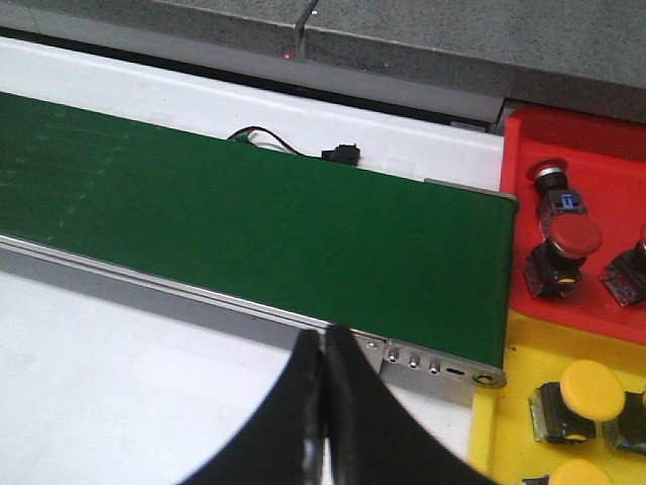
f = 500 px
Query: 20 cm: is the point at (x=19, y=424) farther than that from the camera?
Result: Yes.
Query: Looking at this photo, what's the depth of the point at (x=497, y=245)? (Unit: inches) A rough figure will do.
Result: Roughly 15 in.
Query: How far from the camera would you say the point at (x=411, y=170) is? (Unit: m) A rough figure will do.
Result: Roughly 0.52 m.
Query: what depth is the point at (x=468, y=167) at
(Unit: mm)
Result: Roughly 523 mm.
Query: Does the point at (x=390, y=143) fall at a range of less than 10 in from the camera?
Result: No.
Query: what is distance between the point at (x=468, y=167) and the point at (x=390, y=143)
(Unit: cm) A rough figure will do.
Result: Roughly 9 cm.
